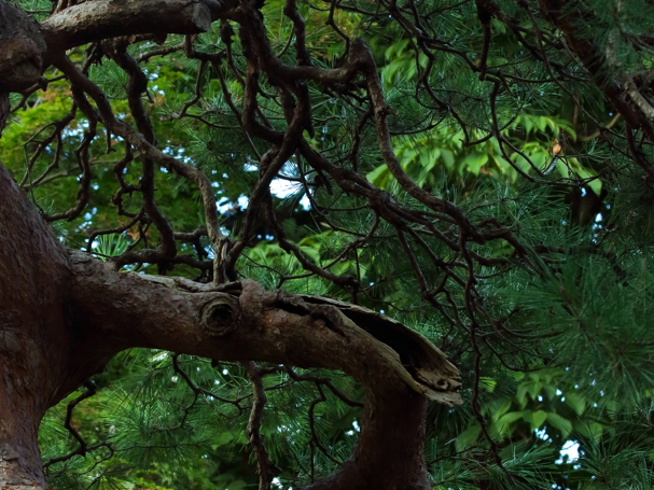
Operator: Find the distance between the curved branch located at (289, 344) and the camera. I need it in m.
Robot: I'd estimate 2.11 metres.
